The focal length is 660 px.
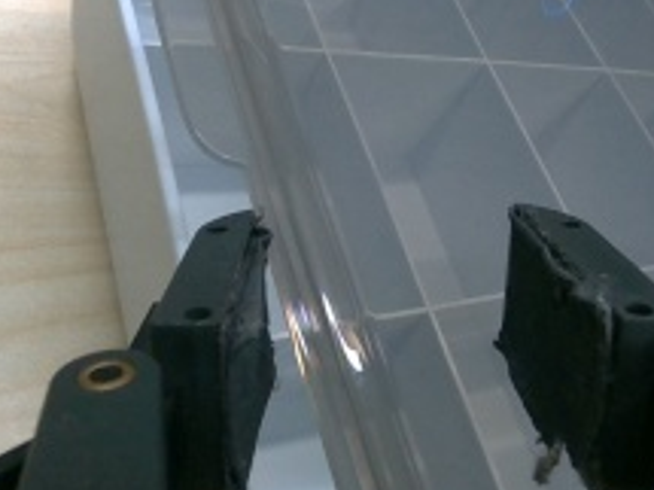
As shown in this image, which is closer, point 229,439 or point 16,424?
point 229,439

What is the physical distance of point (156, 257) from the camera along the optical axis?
12.4 cm

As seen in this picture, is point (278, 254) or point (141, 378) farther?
point (278, 254)

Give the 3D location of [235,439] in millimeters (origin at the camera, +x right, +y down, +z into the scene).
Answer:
(-11, 22, 77)

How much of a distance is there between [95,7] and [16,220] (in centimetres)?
6.5

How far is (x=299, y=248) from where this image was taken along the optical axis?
0.094m

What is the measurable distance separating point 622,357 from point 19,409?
0.146 meters

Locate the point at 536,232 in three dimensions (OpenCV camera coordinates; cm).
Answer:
(2.9, -0.2, 9.1)

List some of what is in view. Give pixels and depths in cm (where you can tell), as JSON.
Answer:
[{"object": "lid", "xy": [637, 77], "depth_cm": 24.1}, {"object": "white matt plastic box", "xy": [123, 153]}]

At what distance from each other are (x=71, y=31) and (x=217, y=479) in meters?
0.198

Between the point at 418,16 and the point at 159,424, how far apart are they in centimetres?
17.2

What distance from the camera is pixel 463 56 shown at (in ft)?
0.670

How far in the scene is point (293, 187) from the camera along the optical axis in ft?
0.318

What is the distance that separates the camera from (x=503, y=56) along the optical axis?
0.698 feet

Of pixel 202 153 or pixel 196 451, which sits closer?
pixel 196 451

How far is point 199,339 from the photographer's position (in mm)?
72

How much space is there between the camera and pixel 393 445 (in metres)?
0.087

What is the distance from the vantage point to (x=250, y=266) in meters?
0.089
